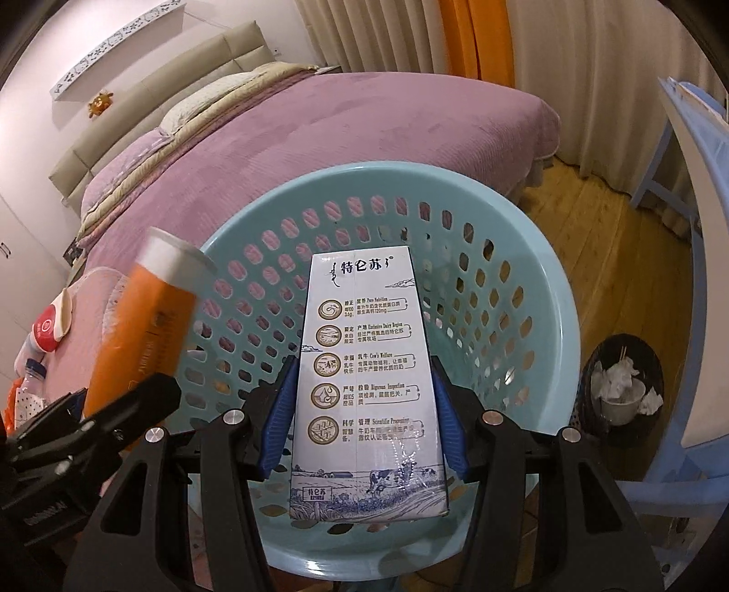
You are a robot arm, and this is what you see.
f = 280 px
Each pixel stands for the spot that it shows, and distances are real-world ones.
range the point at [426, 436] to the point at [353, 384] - 0.033 m
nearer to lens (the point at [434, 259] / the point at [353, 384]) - the point at [353, 384]
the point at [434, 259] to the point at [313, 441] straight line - 0.190 m
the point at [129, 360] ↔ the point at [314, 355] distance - 0.086 m
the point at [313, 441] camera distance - 0.090 m
